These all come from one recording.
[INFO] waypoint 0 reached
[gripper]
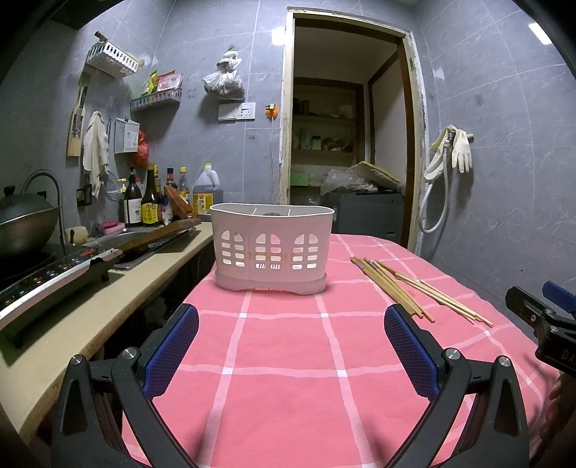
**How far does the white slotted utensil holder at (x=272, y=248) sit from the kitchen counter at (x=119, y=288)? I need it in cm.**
~28 cm

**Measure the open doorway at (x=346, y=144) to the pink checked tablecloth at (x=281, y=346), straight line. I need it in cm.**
~232 cm

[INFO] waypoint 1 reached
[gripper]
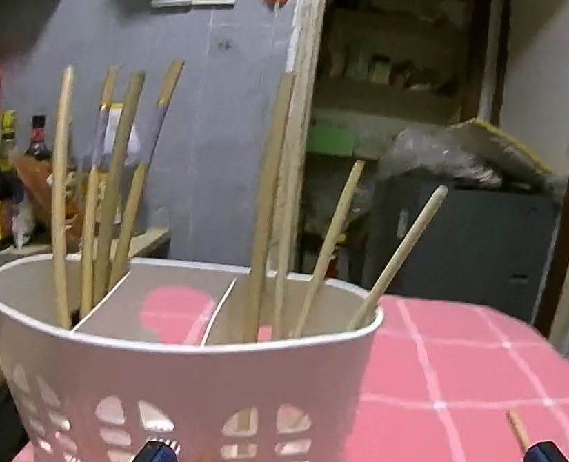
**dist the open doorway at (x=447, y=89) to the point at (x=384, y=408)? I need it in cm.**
~204 cm

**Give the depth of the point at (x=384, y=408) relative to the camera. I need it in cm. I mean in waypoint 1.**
~29 cm

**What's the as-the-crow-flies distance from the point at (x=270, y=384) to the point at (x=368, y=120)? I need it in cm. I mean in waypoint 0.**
~239 cm

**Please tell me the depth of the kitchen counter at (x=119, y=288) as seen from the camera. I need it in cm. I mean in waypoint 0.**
~29 cm

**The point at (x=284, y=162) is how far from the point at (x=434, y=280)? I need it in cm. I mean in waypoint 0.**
~79 cm

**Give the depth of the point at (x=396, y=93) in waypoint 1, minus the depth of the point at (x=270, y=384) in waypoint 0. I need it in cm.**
185 cm

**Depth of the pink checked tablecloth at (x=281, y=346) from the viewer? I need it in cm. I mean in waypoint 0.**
~22 cm

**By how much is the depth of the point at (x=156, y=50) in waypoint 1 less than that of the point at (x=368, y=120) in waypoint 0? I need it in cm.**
114 cm

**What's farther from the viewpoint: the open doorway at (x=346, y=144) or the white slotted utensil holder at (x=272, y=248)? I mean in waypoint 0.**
the open doorway

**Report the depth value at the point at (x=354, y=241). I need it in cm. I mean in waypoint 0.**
~61 cm

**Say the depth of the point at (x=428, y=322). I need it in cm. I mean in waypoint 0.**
~25 cm

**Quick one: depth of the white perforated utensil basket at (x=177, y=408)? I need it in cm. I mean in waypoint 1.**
~14 cm

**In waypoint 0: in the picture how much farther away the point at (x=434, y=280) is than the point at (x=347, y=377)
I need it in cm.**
~21 cm

